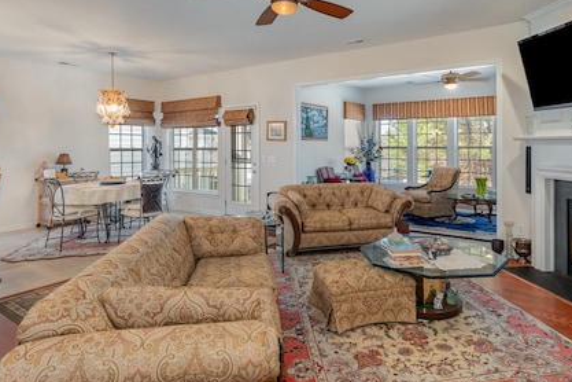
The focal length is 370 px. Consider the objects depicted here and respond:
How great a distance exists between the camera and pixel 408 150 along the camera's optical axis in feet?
27.4

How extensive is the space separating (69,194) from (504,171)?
5440mm

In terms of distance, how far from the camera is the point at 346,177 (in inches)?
315

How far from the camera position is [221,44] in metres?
5.17

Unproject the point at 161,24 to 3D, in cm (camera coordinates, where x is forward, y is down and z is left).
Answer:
(429, -195, 143)

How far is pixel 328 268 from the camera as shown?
2905mm

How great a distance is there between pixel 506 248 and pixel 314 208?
94.3 inches

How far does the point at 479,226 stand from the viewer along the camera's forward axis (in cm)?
611

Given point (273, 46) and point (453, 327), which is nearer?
point (453, 327)

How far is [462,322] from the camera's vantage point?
110 inches

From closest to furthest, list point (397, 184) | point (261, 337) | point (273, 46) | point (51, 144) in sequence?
point (261, 337) < point (273, 46) < point (51, 144) < point (397, 184)

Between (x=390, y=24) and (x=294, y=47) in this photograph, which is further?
(x=294, y=47)

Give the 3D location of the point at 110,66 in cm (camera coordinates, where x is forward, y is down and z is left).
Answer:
(663, -220, 304)

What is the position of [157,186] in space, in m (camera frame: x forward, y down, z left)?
(5.68, -0.10, 1.86)

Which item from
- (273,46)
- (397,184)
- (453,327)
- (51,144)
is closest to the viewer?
(453,327)

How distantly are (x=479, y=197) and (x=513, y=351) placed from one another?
14.6 feet

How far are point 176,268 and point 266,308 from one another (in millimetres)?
1191

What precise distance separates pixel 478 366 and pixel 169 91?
7512 millimetres

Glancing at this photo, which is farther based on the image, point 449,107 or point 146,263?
point 449,107

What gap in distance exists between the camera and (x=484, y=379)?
2.15 meters

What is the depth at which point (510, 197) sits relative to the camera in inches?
170

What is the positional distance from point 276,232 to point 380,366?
326cm

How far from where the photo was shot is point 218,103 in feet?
23.5
